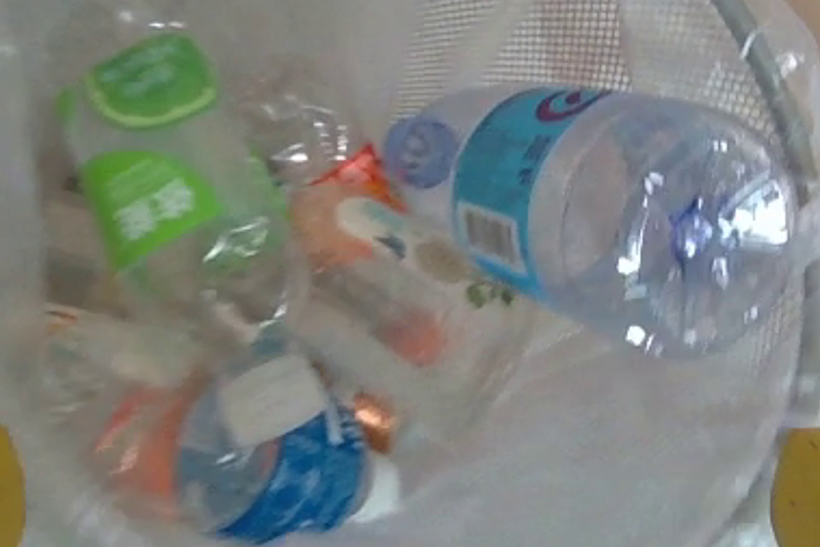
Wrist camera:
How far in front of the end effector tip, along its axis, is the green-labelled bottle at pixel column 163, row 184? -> About 17.4 centimetres
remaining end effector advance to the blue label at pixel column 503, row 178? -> About 16.1 centimetres
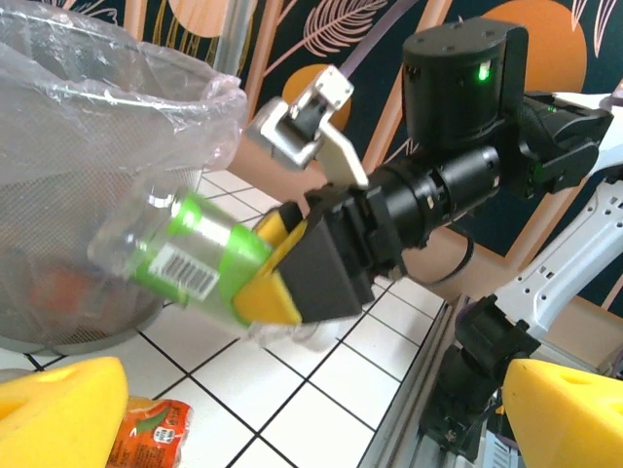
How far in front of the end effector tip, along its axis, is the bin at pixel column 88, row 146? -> About 20.1 centimetres
